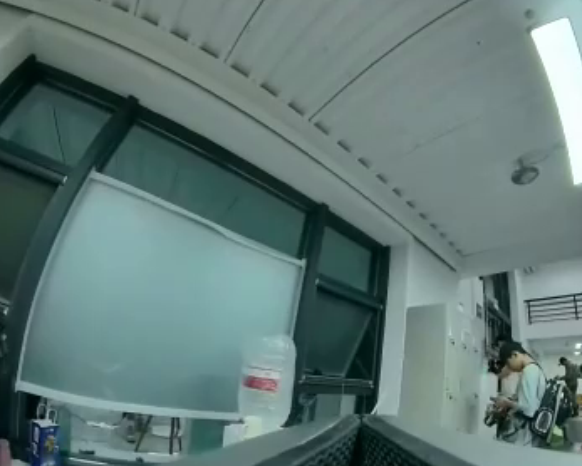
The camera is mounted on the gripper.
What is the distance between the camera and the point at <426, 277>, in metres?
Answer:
about 2.454 metres
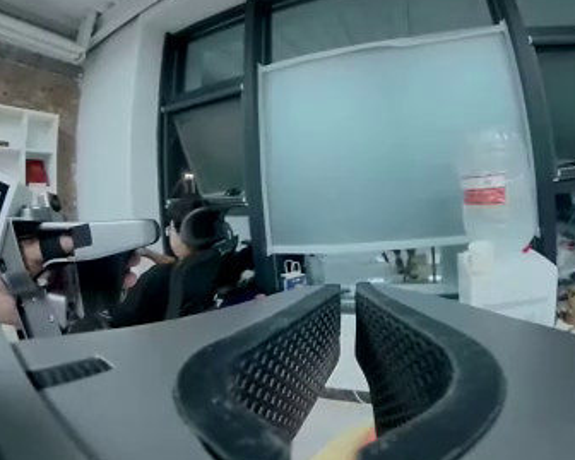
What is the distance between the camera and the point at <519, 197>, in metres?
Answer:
about 0.618 metres
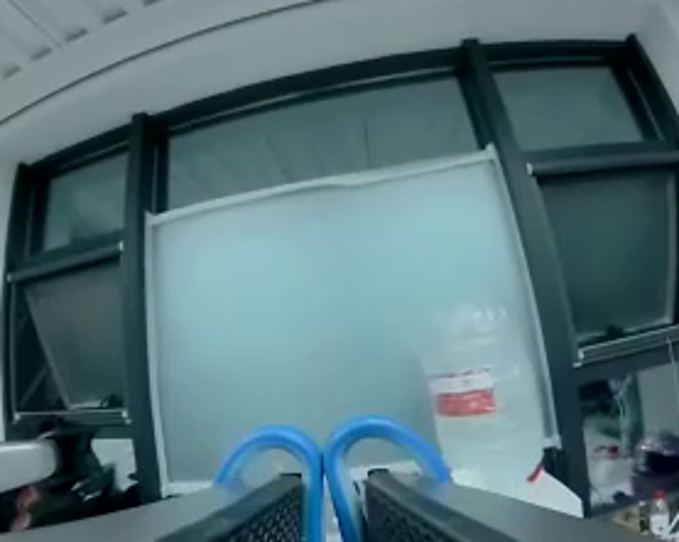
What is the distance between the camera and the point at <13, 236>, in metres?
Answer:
about 1.749 metres
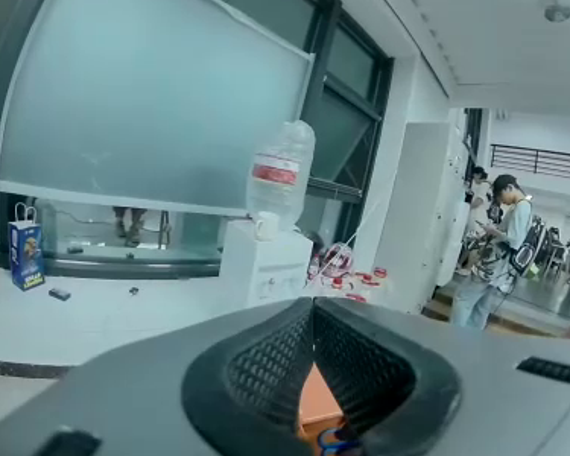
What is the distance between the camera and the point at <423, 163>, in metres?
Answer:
about 1.667 metres
